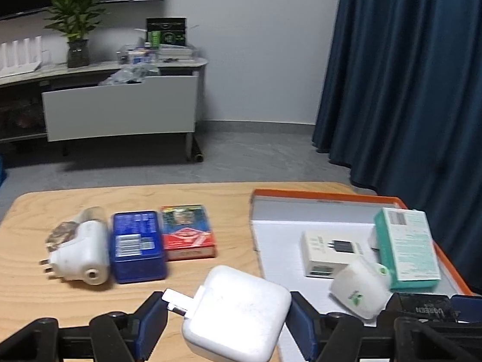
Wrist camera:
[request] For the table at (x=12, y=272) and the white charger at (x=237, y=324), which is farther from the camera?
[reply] table
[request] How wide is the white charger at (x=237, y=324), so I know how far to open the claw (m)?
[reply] 0.053
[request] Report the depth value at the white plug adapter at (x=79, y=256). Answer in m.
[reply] 0.287
